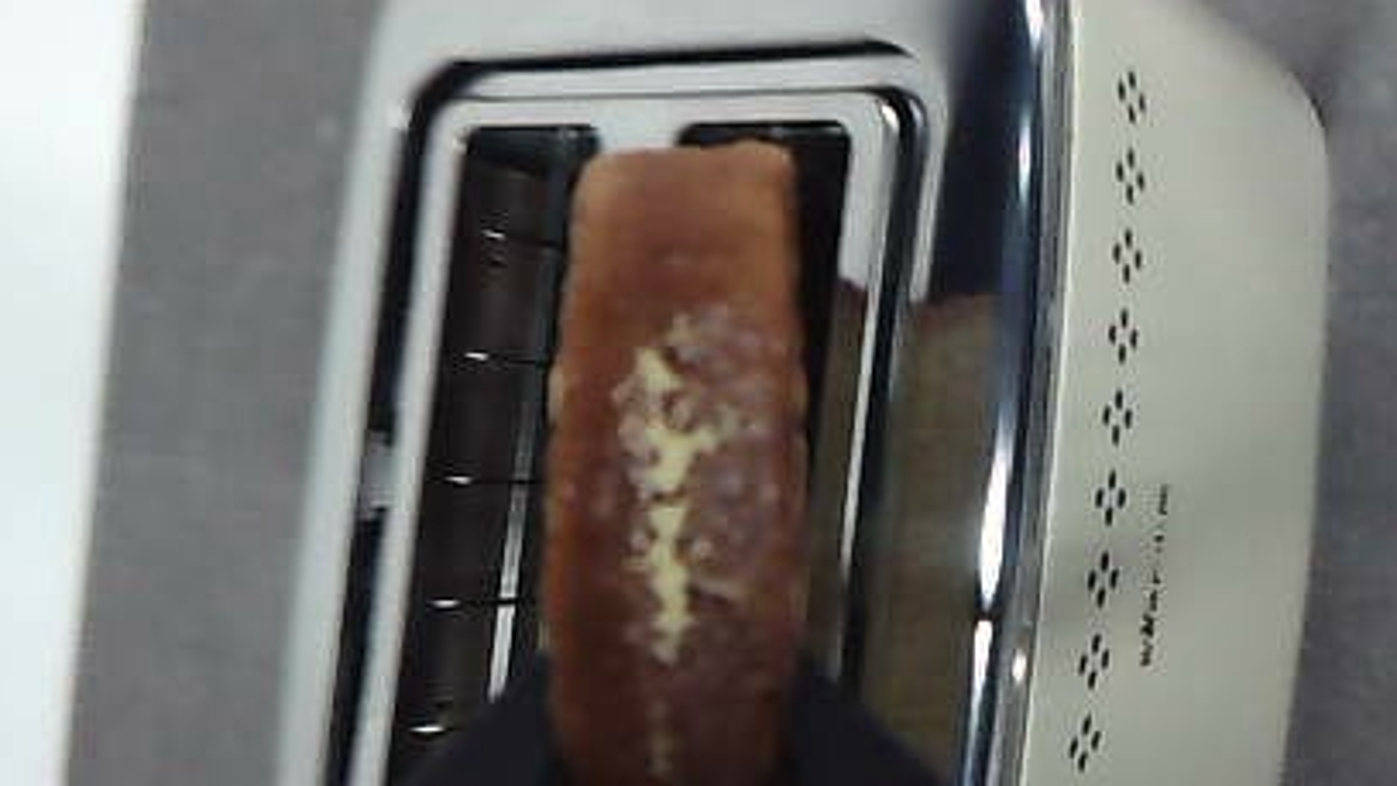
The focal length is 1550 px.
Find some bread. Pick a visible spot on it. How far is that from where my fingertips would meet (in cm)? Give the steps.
Where the fingertips would meet: at (670, 663), depth ≈ 13.3 cm
Bread: at (671, 585), depth ≈ 9.9 cm
Forward = object depth − fingertip depth = 9.9 − 13.3 = -3.4 cm
Right of the fingertips ≈ 0.0 cm
Down from the fingertips ≈ -1.2 cm
Total distance = √(forward² + right² + down²) = √((-3.4)² + 0.0² + (-1.2)²) = 3.6 cm
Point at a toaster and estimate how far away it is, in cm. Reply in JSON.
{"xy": [1062, 176], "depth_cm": 24.1}
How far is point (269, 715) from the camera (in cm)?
60.9
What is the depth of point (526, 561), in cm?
33.4
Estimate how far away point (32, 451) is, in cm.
64.6
